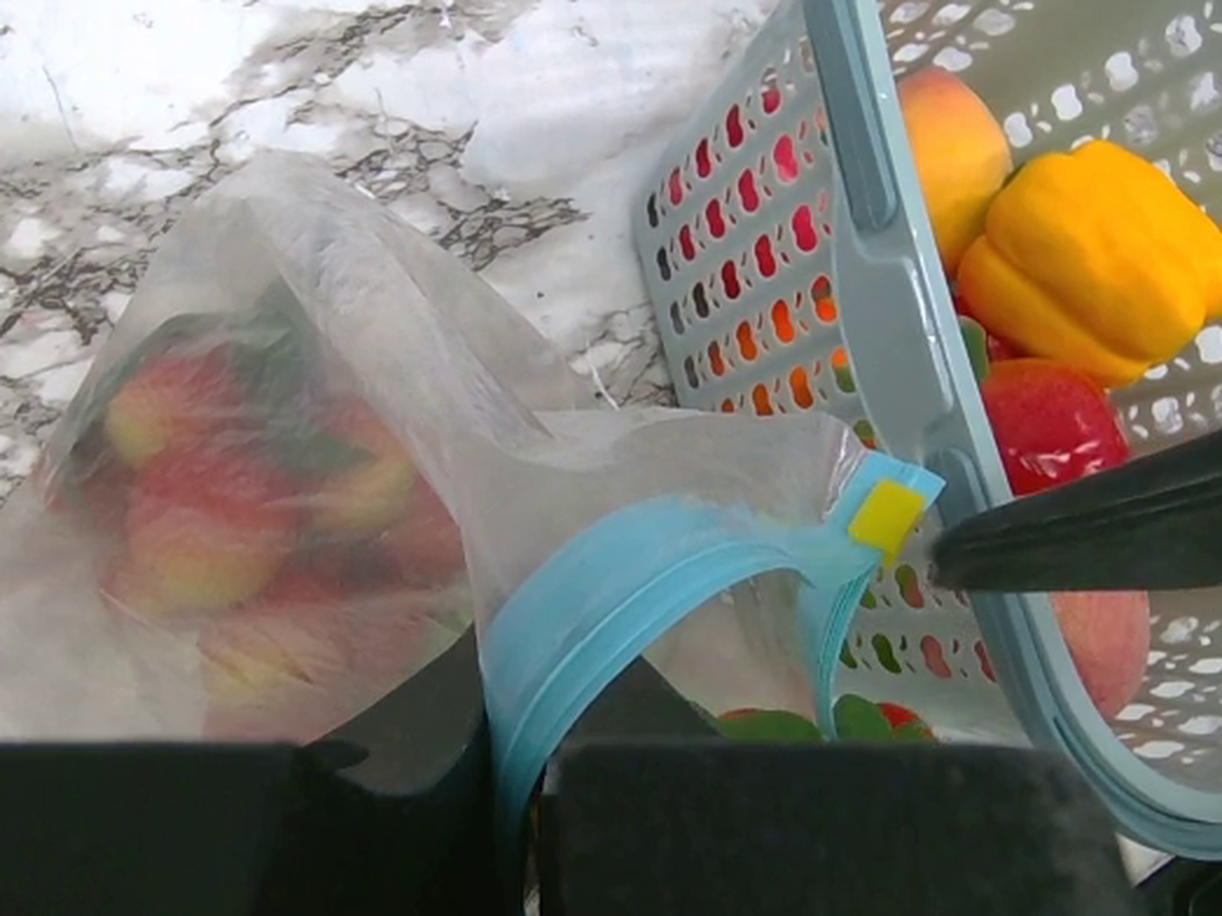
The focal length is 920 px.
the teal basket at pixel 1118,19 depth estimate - 13.1 inches
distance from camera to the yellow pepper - 12.2 inches
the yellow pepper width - 3.2 inches
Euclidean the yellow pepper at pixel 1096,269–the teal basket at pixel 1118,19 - 4.0 inches
